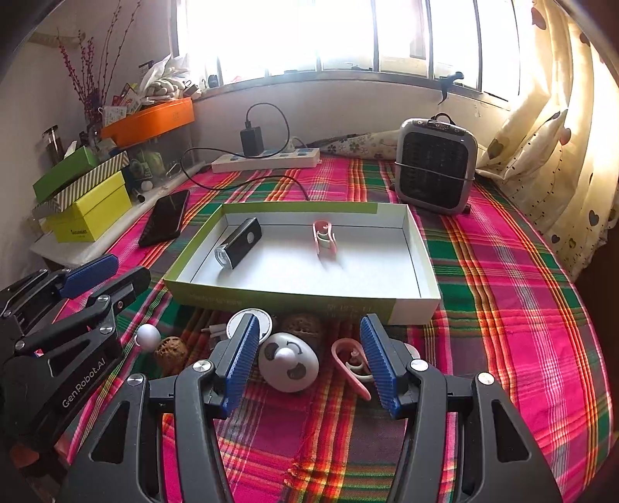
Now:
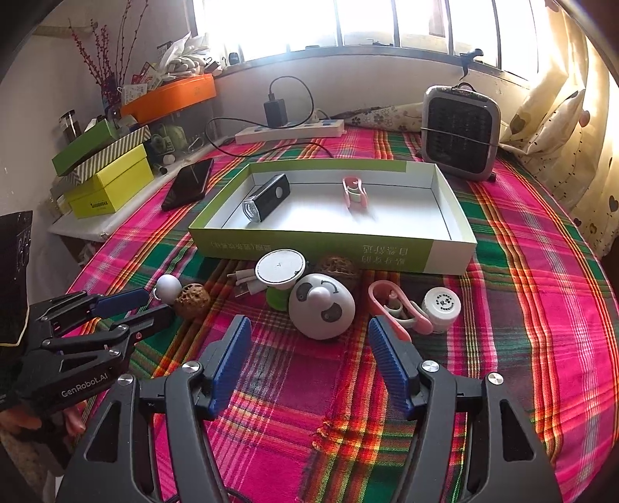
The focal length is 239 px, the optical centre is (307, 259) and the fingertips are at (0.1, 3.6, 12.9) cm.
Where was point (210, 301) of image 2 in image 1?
[187, 353]
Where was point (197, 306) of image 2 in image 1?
[175, 359]
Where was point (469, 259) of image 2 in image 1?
[434, 308]
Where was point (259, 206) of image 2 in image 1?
[230, 253]
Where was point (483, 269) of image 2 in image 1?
[448, 315]
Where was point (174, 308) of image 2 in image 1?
[154, 358]
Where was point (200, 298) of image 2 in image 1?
[178, 352]
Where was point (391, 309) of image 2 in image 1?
[352, 365]
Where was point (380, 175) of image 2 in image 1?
[351, 217]
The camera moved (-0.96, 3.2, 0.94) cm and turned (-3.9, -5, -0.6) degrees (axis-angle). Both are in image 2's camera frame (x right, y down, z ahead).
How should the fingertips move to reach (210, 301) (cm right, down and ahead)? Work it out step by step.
In image 1: (187, 353)
Lens distortion: too large to triangulate
Depth by eye ≈ 18.1 cm
Right of the camera ≈ -7.9 cm
Down from the camera ≈ 3.4 cm
From the fingertips = (right, down, depth) − fingertips = (-7.9, 3.4, 18.1) − (0.1, 3.6, 12.9) = (-8.0, -0.2, 5.2) cm
Would the fingertips close on that exact spot? no
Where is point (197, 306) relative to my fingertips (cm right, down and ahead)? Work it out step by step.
In image 1: (175, 359)
Lens distortion: too large to triangulate
Depth by eye ≈ 16.0 cm
Right of the camera ≈ -8.1 cm
Down from the camera ≈ 3.4 cm
From the fingertips = (right, down, depth) − fingertips = (-8.1, 3.4, 16.0) − (0.1, 3.6, 12.9) = (-8.2, -0.2, 3.1) cm
Would the fingertips close on that exact spot? no
